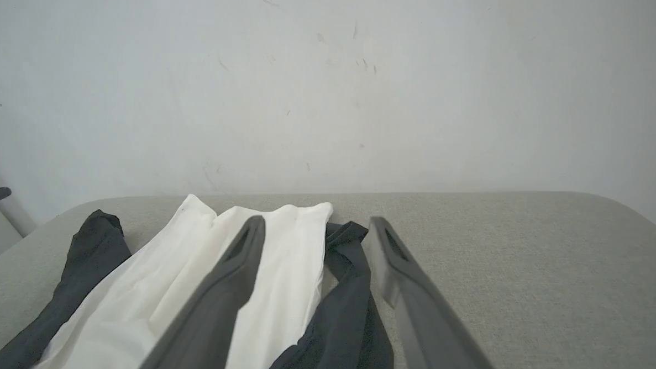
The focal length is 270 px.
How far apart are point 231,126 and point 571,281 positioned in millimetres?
618

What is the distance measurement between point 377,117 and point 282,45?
0.752ft

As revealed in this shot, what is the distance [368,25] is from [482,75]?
0.23m

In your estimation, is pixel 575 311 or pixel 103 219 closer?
pixel 575 311

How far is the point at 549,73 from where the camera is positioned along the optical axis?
0.49 metres

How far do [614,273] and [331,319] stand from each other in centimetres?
32.5

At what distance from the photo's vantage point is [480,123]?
0.55m

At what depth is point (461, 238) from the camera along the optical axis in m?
0.36

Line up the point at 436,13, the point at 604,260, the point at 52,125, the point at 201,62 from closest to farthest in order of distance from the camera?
the point at 604,260
the point at 436,13
the point at 201,62
the point at 52,125

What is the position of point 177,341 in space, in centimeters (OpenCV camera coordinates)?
(-3.4, 3.5, 5.9)

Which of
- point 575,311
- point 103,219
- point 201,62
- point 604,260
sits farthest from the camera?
point 201,62

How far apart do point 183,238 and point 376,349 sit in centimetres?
30.2

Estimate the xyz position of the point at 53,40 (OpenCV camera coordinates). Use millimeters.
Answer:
(-590, -311, 539)

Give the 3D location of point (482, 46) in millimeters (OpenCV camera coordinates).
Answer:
(267, -240, 476)

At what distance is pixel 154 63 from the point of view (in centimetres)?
54.6

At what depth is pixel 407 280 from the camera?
78 millimetres

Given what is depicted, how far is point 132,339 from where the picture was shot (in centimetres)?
25.3

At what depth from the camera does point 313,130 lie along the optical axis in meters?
0.59

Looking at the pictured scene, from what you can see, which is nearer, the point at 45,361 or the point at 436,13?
the point at 45,361

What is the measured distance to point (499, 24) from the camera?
1.498 feet

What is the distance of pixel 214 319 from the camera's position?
67 millimetres

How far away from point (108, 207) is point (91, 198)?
34.6 centimetres

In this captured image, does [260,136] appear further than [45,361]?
Yes
